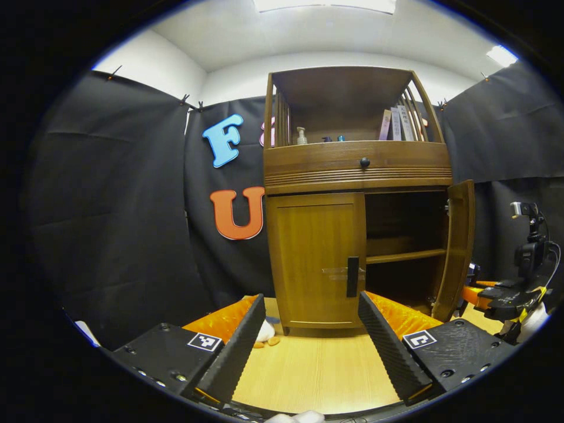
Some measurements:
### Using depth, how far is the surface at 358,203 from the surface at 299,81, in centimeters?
54.7 centimeters

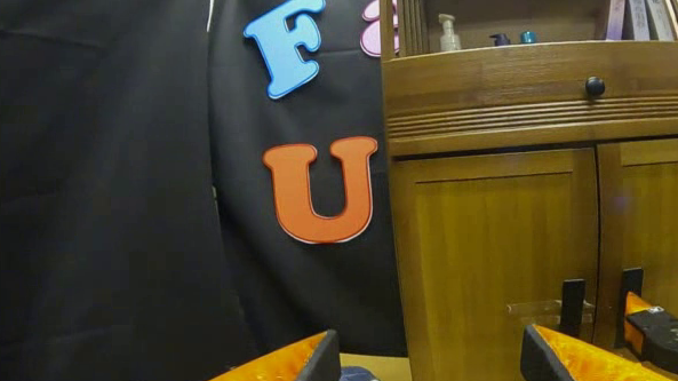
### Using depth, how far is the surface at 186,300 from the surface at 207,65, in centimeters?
72.5 centimeters

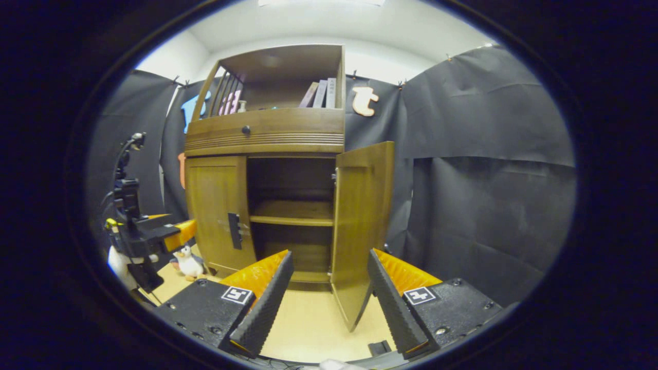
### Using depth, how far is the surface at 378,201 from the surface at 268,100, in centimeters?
90.0 centimeters

